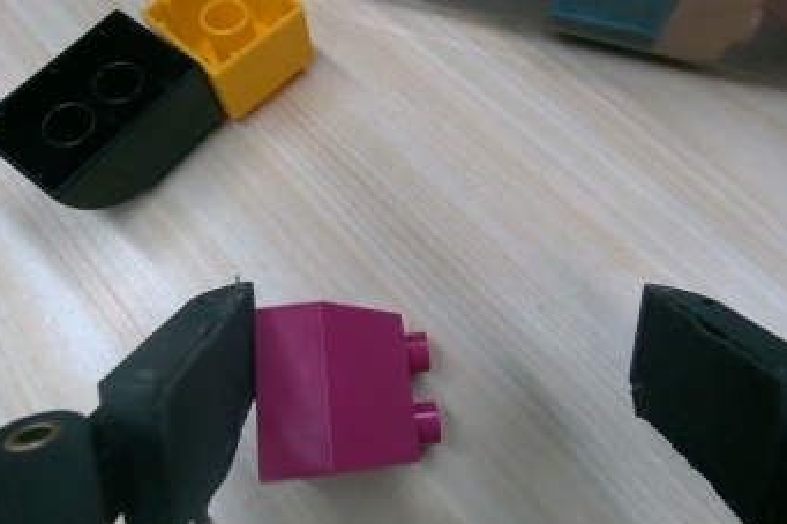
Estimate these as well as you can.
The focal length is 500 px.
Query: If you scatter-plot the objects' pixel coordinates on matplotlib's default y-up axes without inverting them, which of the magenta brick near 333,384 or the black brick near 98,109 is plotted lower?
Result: The black brick
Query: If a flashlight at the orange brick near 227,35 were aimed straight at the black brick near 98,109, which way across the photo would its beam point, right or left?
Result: Left
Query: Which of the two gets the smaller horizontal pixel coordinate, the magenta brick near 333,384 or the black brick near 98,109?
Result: The black brick
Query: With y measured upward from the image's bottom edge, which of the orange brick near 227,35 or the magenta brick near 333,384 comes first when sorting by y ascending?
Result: The magenta brick
